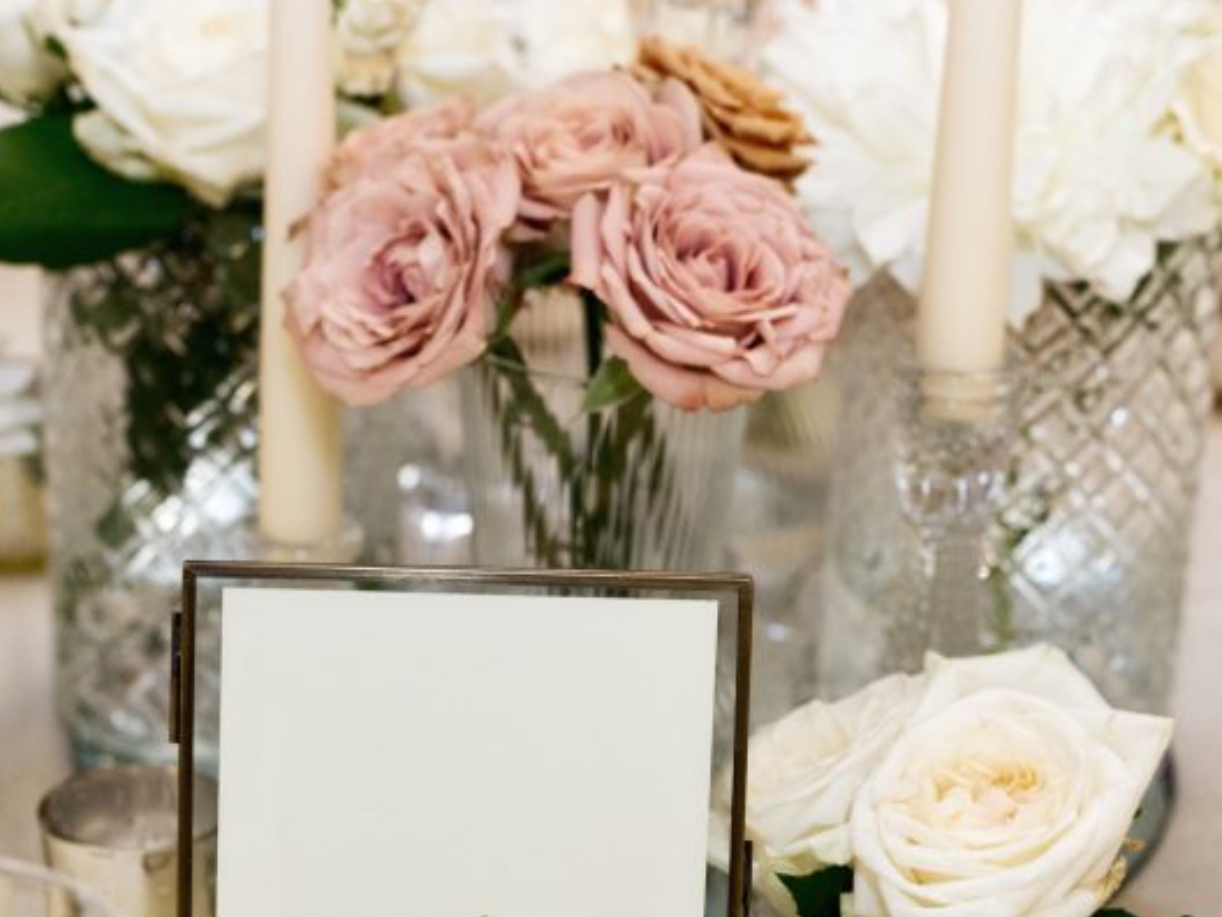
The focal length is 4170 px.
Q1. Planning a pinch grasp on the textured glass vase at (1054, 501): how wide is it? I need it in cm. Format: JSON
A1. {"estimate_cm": 12.4}

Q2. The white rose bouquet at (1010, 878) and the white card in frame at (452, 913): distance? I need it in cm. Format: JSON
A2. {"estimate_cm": 13.6}

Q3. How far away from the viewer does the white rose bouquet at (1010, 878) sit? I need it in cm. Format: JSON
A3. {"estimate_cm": 100.6}

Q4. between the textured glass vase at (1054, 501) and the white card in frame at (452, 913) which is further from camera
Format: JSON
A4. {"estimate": "textured glass vase"}

